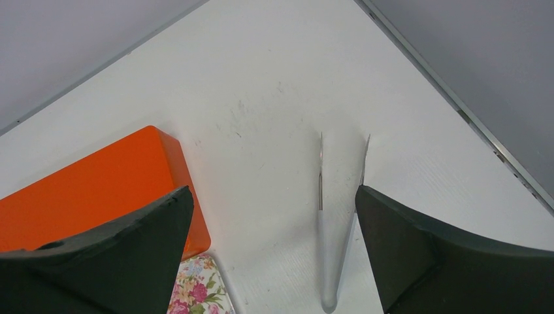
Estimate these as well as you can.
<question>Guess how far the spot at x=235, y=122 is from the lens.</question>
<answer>0.474 meters</answer>
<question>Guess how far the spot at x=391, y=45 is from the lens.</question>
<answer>0.454 meters</answer>
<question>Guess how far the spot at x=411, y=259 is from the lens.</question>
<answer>0.090 meters</answer>
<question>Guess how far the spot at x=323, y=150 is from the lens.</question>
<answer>0.430 meters</answer>
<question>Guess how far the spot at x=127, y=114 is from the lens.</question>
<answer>0.525 meters</answer>
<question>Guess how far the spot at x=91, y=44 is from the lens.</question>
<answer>0.522 meters</answer>
